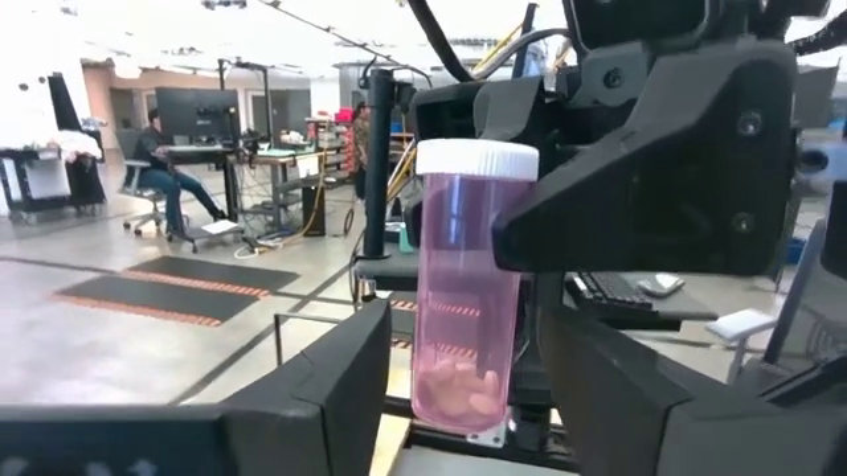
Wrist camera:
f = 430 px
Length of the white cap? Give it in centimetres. 2.6
